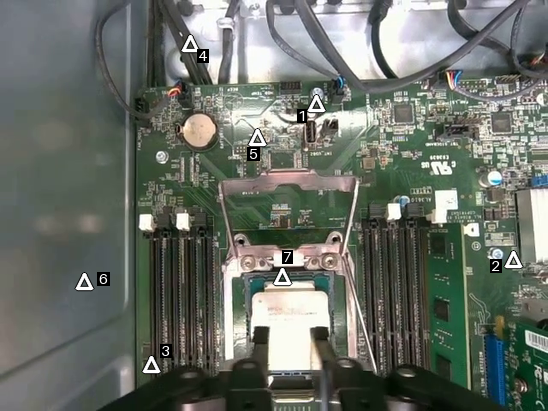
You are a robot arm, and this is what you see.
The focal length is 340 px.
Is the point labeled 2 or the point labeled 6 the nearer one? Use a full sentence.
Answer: The nearer to the camera, of the point labeled 2 and the point labeled 6, is the point labeled 6.
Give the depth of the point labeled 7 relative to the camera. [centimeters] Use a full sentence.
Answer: The point labeled 7 appears at a camera distance of 19.4 cm.
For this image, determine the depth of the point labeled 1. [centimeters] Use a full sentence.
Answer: Seen from the camera, the point labeled 1 lies at a depth of 20.5 cm.
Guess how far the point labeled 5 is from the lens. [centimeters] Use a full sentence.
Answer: The z-distance from the camera to the point labeled 5 is 20.5 cm.
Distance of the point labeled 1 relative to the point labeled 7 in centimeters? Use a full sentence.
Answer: The distance of the point labeled 7 from the point labeled 1 is about 10.4 cm.
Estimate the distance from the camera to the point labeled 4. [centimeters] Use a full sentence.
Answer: From where the picture was taken, the point labeled 4 is about 21.8 cm away.
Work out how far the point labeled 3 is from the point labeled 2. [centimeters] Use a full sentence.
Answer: The segment joining the point labeled 3 and the point labeled 2 has a length of 21.9 cm.
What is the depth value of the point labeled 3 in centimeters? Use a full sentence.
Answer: Along the camera's viewing axis, the point labeled 3 is 19.4 cm out.
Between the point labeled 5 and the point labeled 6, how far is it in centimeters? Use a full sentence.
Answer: The point labeled 6 and the point labeled 5 are 11.9 cm apart.
